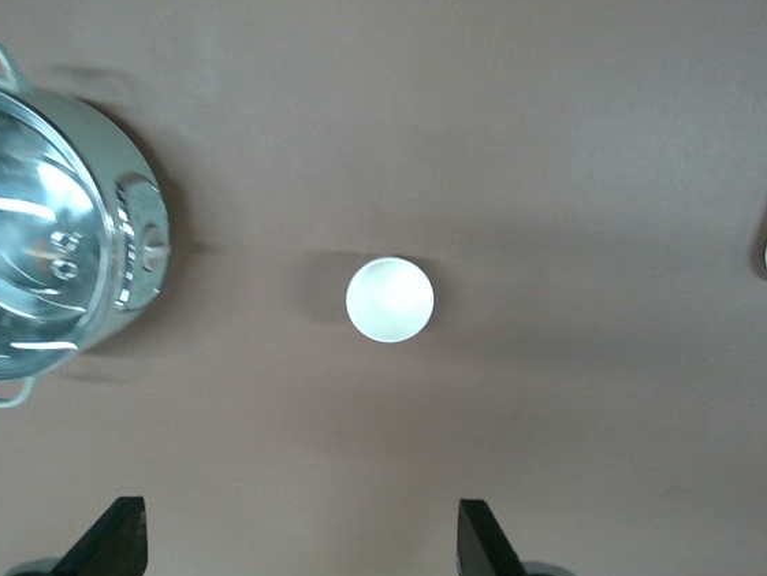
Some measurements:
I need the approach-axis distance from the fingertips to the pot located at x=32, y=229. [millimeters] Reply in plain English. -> Ignoring sideways offset, the pot located at x=32, y=229 is ahead of the fingertips along the gripper's axis by 335 millimeters.
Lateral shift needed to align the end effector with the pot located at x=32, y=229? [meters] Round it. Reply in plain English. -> Lining my fingers up with the pot located at x=32, y=229 takes a sideways move of 0.27 meters left.
